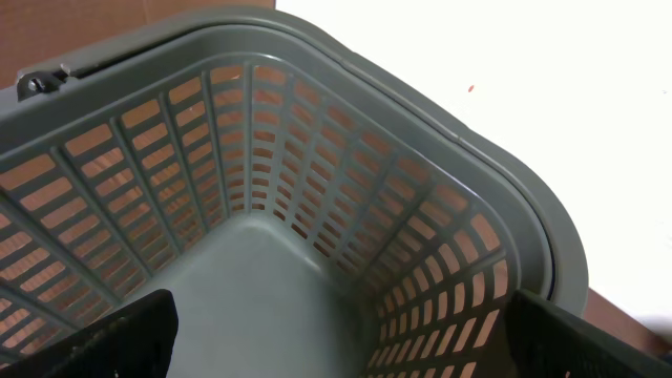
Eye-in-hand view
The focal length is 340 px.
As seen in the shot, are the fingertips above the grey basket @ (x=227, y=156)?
No
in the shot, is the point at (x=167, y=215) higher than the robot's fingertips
Yes
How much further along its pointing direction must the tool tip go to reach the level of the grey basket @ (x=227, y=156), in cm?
About 23.1 cm
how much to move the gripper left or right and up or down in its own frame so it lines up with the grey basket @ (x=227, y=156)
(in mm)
104 mm to the left; 41 mm down
